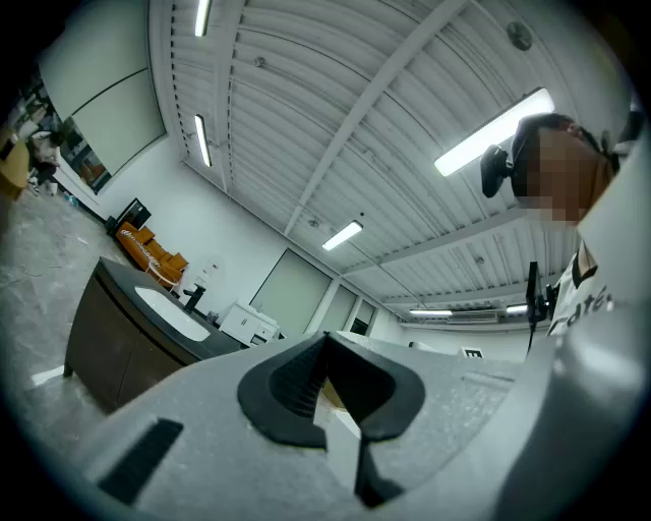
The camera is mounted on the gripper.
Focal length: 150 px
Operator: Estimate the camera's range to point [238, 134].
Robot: 2.02 m.
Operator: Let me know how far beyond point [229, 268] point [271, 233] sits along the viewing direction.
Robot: 0.69 m.
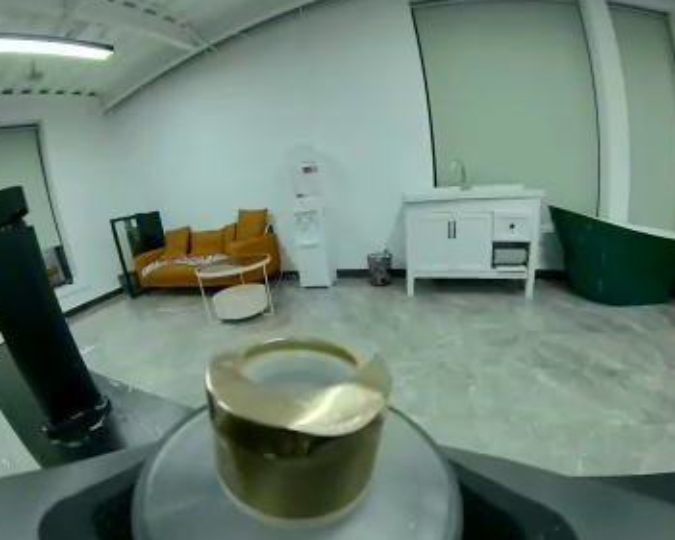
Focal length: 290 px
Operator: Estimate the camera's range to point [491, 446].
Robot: 0.90 m.
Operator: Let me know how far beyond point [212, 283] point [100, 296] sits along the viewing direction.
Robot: 0.53 m.
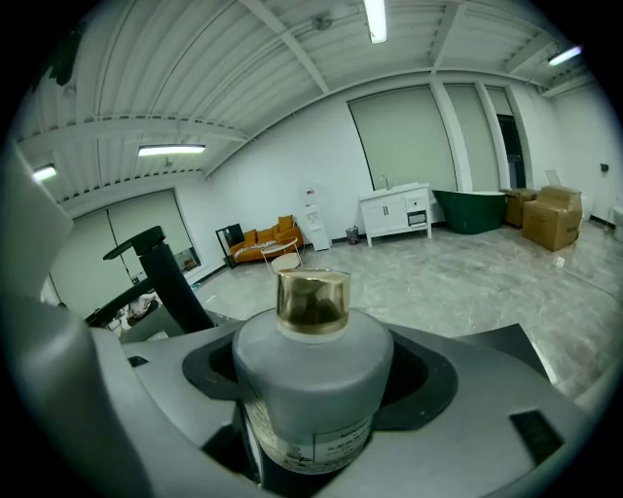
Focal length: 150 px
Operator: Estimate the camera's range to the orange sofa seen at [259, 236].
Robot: 3.57 m.
